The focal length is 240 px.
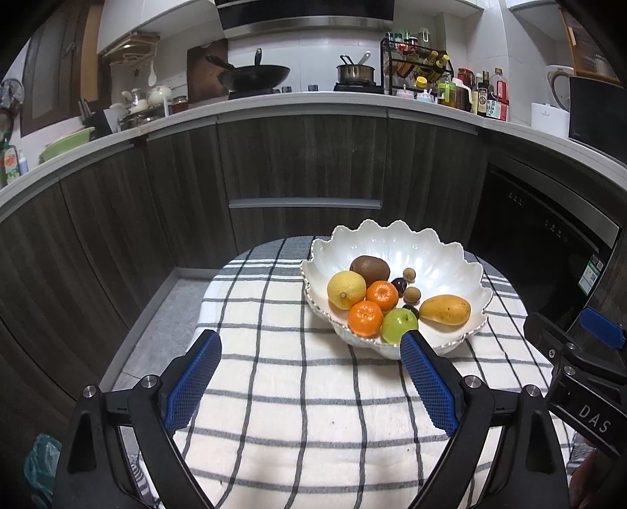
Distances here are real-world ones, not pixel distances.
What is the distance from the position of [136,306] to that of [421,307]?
3.403ft

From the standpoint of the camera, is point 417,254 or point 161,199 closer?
point 417,254

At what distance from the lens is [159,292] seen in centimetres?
99.4

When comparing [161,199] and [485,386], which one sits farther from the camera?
[161,199]

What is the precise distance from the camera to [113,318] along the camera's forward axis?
2.201ft

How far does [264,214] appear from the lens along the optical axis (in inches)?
35.81

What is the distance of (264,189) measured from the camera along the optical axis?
855 mm

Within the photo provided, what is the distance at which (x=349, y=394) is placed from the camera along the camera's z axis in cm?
24.6

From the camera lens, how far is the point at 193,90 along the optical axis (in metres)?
1.01

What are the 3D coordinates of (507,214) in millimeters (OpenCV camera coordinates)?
(641, -170, 577)

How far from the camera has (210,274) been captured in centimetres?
112.7

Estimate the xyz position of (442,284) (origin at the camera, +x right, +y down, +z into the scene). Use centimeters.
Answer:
(22.6, 3.1, 37.0)

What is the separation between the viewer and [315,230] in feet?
3.07

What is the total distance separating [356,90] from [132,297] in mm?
1242

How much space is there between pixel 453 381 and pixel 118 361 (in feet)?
3.52

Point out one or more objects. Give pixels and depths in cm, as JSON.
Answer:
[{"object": "lemon", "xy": [346, 290], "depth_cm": 30.4}, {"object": "green apple", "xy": [399, 325], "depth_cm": 26.7}, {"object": "checked cloth", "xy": [314, 392], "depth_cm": 25.0}, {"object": "kiwi", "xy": [369, 266], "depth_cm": 34.9}, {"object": "wok", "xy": [251, 76], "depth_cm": 73.3}, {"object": "mango", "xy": [445, 310], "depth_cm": 28.1}]

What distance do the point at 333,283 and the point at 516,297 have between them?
0.38 meters

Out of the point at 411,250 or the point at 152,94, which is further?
the point at 152,94
